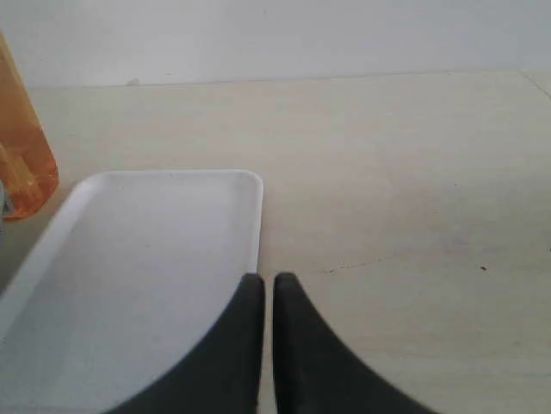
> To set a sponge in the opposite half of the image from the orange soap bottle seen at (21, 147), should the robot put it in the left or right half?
right
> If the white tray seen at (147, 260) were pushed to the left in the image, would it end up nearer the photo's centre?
no
